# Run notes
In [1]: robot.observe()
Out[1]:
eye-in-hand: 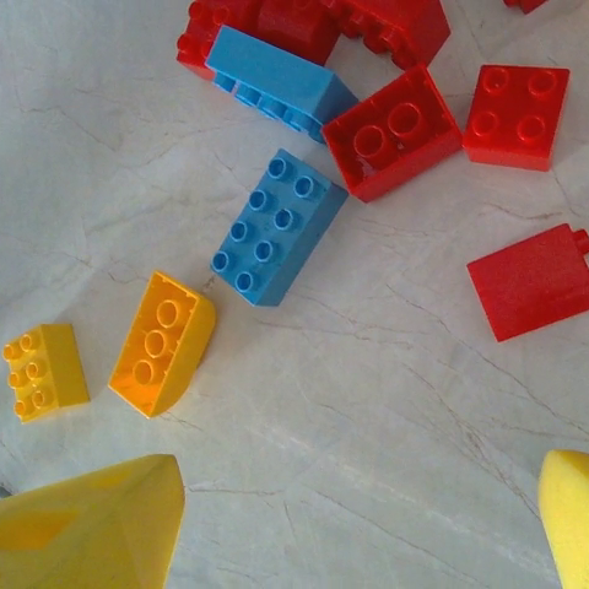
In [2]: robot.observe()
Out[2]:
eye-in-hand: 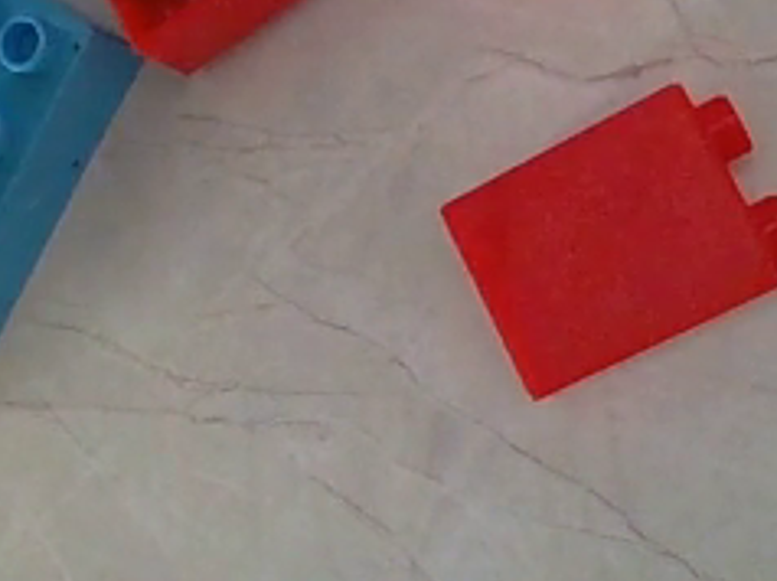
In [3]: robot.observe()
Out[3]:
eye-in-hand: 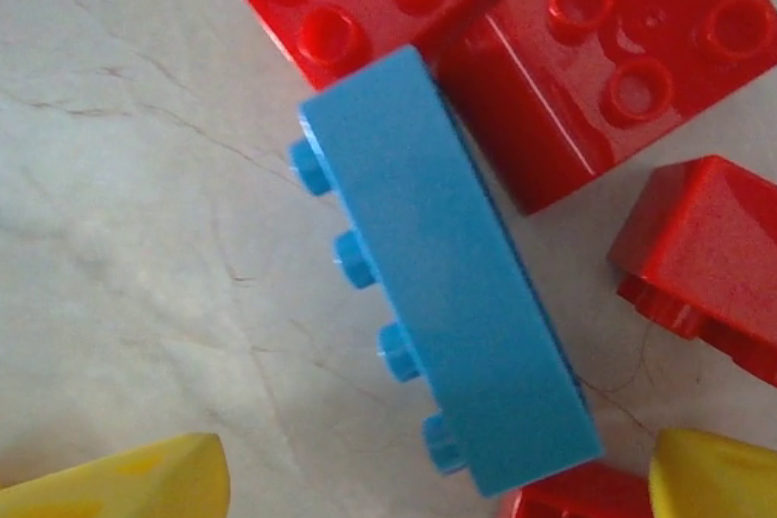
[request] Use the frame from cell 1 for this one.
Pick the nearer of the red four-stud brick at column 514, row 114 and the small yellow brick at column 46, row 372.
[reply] The red four-stud brick is closer to the camera.
